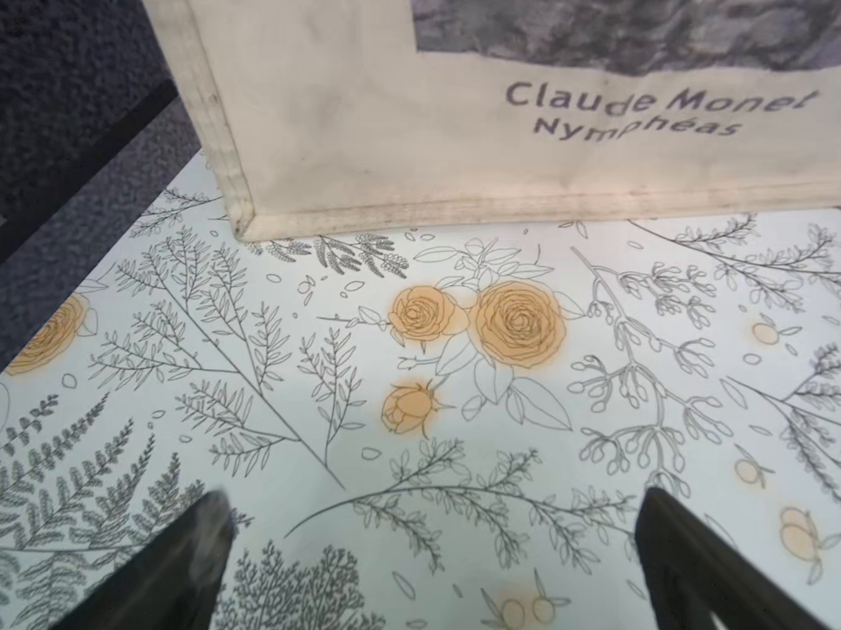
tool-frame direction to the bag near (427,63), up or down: Up.
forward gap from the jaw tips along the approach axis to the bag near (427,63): 81 mm.
